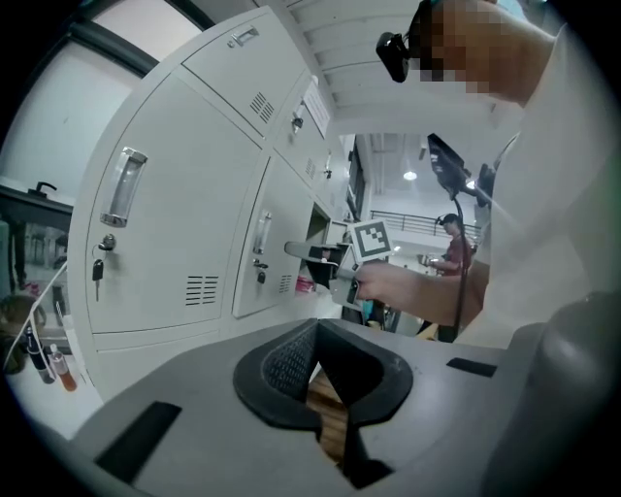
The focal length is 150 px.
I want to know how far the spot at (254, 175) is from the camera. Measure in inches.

12.9 inches

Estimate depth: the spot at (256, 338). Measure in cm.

7.3 centimeters

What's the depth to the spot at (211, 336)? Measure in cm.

28.7 centimeters

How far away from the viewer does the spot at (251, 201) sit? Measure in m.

0.339 meters

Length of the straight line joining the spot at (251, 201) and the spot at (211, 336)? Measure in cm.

35.3 centimeters

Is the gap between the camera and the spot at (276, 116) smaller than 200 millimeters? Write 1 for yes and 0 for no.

0

